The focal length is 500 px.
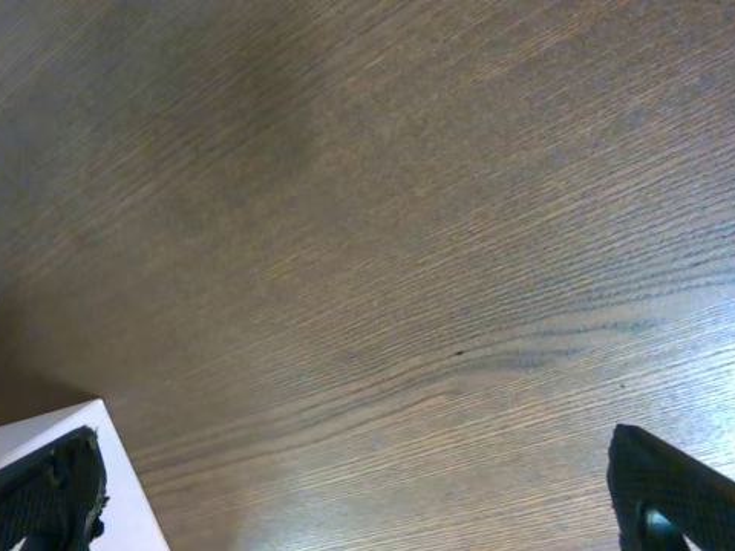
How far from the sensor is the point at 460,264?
250 millimetres

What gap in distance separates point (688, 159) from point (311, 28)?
0.181 meters

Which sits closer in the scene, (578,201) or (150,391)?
(578,201)

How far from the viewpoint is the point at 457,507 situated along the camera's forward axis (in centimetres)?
28.0

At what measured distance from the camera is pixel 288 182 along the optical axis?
0.864 ft

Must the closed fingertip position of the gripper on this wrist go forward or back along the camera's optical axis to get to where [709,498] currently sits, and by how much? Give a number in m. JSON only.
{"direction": "back", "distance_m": 0.024}

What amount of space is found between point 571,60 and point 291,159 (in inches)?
5.47

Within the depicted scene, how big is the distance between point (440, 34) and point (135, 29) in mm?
168

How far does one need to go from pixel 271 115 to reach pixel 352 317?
0.116 metres

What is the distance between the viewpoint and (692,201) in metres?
0.218

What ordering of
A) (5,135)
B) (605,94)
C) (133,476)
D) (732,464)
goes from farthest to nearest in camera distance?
(133,476), (5,135), (732,464), (605,94)

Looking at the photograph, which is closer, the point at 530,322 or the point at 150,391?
the point at 530,322

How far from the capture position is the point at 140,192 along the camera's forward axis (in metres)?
0.289

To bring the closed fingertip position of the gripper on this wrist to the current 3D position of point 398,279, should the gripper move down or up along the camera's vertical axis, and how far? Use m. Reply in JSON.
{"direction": "up", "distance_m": 0.033}

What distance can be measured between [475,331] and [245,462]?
0.170 m

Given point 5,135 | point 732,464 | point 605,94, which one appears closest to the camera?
point 605,94

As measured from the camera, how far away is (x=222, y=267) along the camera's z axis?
0.935ft

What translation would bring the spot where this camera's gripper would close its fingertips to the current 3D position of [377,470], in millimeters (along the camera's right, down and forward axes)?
(10, 78, 193)

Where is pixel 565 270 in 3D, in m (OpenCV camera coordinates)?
(0.093, -0.003, 0.237)

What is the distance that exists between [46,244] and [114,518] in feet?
0.618

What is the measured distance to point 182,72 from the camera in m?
0.265

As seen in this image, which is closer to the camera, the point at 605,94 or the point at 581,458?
the point at 605,94

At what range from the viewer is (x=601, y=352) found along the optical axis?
0.793ft

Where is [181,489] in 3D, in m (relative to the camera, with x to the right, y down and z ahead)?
(-0.127, 0.146, 0.332)

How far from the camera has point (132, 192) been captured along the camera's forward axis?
0.290m

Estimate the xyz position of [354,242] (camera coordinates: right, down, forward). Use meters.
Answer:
(-0.007, -0.017, 0.261)

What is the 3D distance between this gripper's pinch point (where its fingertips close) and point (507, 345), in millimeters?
175
